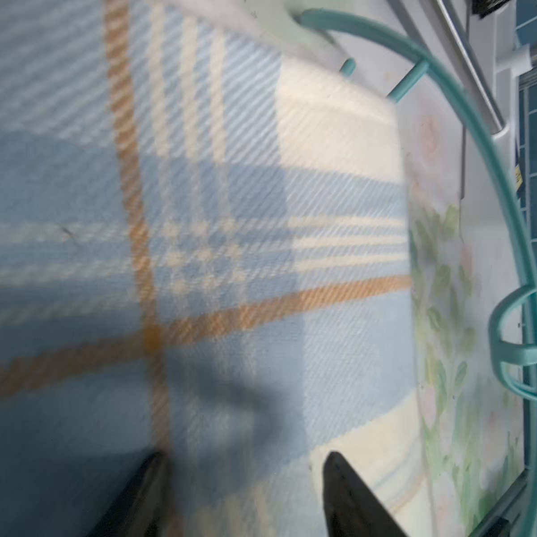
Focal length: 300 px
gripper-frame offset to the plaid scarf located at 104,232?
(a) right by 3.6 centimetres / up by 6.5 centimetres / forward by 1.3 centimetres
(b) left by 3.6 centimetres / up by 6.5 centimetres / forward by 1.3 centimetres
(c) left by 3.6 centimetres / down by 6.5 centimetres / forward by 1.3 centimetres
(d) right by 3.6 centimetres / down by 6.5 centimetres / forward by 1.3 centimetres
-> (b) left by 3.6 centimetres / up by 6.5 centimetres / forward by 1.3 centimetres
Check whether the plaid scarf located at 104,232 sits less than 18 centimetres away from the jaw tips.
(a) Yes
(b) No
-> (a) Yes
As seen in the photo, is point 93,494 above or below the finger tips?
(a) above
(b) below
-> (b) below
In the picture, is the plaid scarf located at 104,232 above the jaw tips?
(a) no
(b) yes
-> (b) yes
